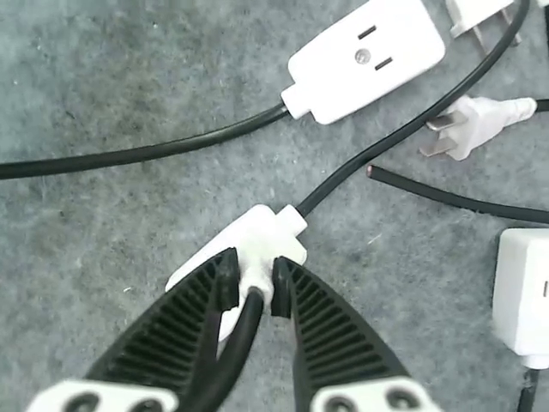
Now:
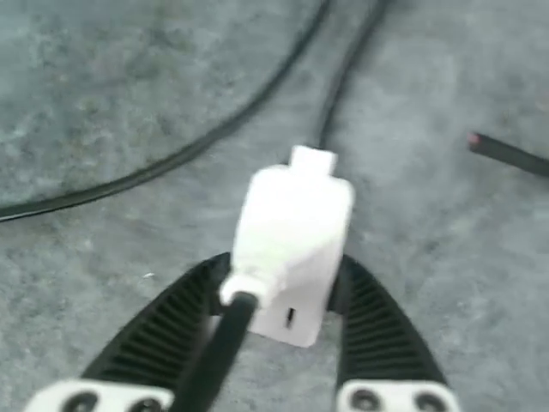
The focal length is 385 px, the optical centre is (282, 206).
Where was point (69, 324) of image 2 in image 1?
[55, 337]
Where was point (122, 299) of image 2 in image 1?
[103, 313]
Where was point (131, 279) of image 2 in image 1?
[112, 293]
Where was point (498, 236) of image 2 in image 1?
[407, 247]
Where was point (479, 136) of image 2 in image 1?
[380, 170]
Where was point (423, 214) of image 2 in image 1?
[347, 231]
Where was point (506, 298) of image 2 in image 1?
[421, 300]
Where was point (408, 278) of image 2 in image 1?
[341, 285]
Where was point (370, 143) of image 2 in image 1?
[302, 177]
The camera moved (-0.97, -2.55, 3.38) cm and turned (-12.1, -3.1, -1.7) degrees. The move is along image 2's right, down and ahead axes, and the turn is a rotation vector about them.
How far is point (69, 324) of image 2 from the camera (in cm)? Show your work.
In image 1: (55, 337)
Lens distortion: small
Without the rotation = (55, 337) rotated by (12.1, 3.1, 1.7) degrees = (89, 243)
Shift in y = 243 − 324 = -81 px
Pixels from centre = 243 − 206 = 37 px
Depth = (focal length × move down − pixels from centre × move ahead) / shift = (385 × (-2.55) − 37 × 3.38) / (-81) = (-981.75 − 125.06) / (-81) = -1106.81 / (-81) = 13.7 cm
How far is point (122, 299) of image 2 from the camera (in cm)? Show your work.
In image 1: (103, 313)
Lens distortion: small
Without the rotation = (103, 313) rotated by (12.1, 3.1, 1.7) degrees = (131, 223)
Shift in y = 223 − 299 = -76 px
Pixels from centre = 223 − 206 = 17 px
Depth = (focal length × move down − pixels from centre × move ahead) / shift = (385 × (-2.55) − 17 × 3.38) / (-76) = (-981.75 − 57.46) / (-76) = -1039.21 / (-76) = 13.7 cm
